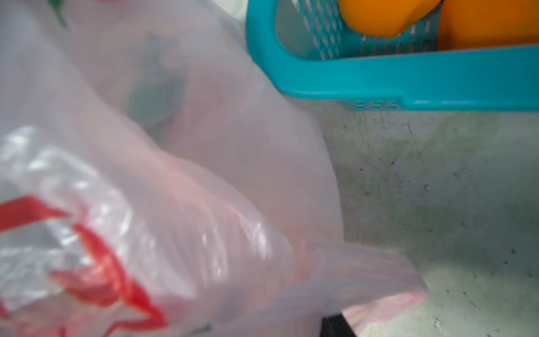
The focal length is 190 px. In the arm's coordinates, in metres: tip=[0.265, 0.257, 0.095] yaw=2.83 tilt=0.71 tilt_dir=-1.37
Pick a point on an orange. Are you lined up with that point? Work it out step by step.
Orange: at (478, 24)
Spot straight below the gripper: (307, 249)
Error right in the image ≈ 0.106 m
Error up in the image ≈ 0.127 m
Image right, in the arm's axes = (cos(yaw), sin(yaw)) = (cos(2.83), sin(2.83)) = (-0.952, 0.307)
Image up, in the arm's axes = (-sin(yaw), cos(yaw)) = (-0.307, -0.952)
Move = error right * image right + error up * image up = 0.106 * (-0.952, 0.307) + 0.127 * (-0.307, -0.952) = (-0.140, -0.088) m
Target = tip + move = (0.265, 0.257) + (-0.140, -0.088) = (0.125, 0.169) m
Distance to move = sqrt((-0.140)^2 + (-0.088)^2) = 0.165 m
Lined up (within 0.02 m)? 0.165 >= 0.02, so no
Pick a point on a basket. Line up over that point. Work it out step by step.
Basket: at (321, 61)
Spot straight below the gripper: (307, 249)
Error right in the image ≈ 0.031 m
Error up in the image ≈ 0.087 m
Image right, in the arm's axes = (cos(yaw), sin(yaw)) = (cos(2.83), sin(2.83)) = (-0.952, 0.307)
Image up, in the arm's axes = (-sin(yaw), cos(yaw)) = (-0.307, -0.952)
Move = error right * image right + error up * image up = 0.031 * (-0.952, 0.307) + 0.087 * (-0.307, -0.952) = (-0.056, -0.073) m
Target = tip + move = (0.265, 0.257) + (-0.056, -0.073) = (0.209, 0.184) m
Distance to move = sqrt((-0.056)^2 + (-0.073)^2) = 0.092 m
Lined up before the move (within 0.02 m)? 0.092 >= 0.02, so no
